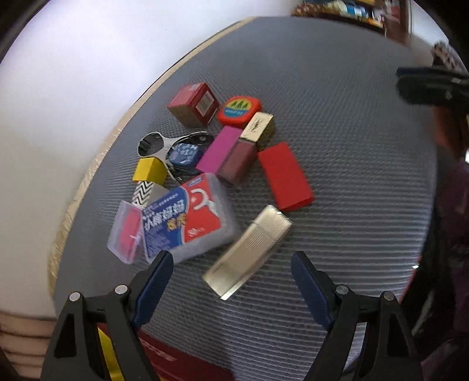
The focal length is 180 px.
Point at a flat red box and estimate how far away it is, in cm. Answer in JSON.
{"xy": [284, 176], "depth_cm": 15.1}
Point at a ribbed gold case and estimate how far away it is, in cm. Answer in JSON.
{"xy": [249, 252], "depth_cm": 13.8}
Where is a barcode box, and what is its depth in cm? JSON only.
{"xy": [193, 104], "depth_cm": 19.3}
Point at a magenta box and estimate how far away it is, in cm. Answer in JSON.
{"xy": [218, 149], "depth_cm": 18.4}
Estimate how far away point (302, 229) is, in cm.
14.6
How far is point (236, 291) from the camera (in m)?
0.148
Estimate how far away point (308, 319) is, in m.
0.119
